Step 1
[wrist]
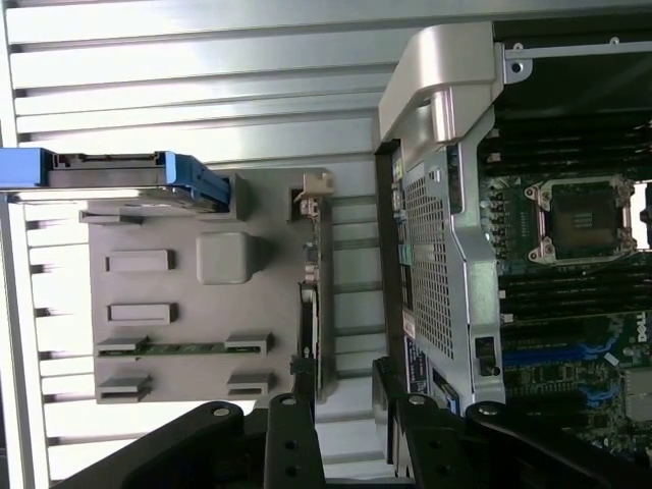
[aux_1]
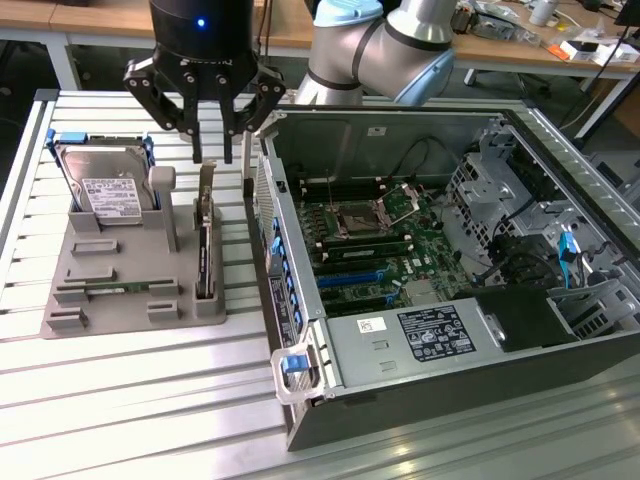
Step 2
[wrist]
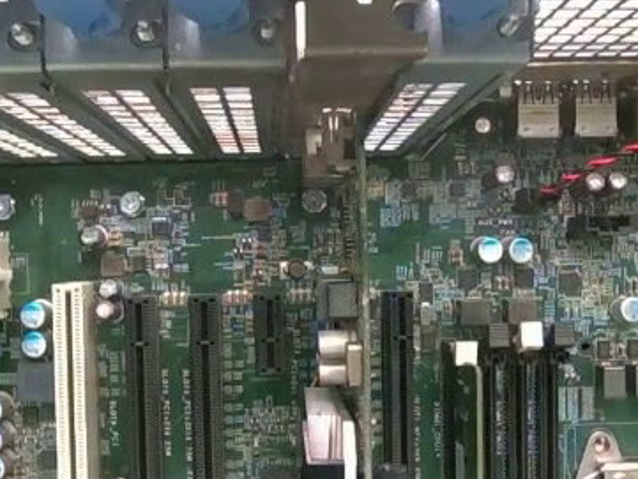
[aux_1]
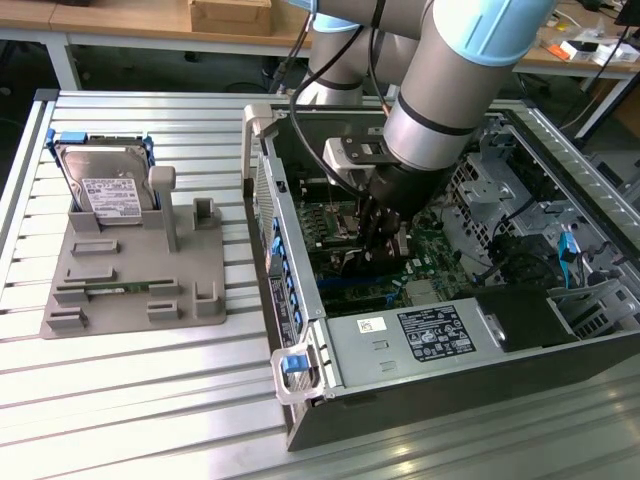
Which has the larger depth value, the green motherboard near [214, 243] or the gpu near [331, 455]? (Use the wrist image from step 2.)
green motherboard
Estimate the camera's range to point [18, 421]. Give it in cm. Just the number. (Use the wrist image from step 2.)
21.8
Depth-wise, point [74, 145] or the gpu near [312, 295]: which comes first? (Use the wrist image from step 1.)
gpu near [312, 295]
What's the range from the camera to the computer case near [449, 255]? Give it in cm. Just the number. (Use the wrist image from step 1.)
22.0
